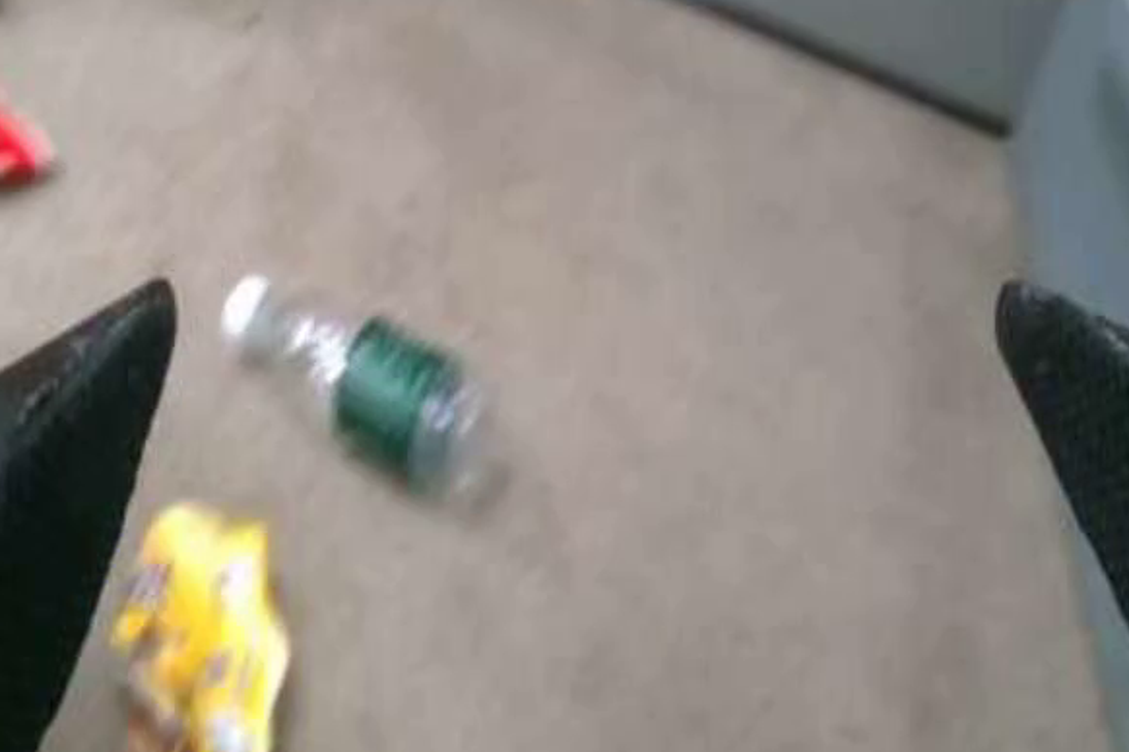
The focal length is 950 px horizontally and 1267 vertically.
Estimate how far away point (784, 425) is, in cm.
65.1
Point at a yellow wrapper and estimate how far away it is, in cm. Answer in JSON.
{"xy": [191, 714], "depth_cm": 40.3}
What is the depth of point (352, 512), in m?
0.517
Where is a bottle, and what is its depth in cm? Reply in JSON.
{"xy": [367, 384], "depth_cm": 52.7}
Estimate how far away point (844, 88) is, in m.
1.058
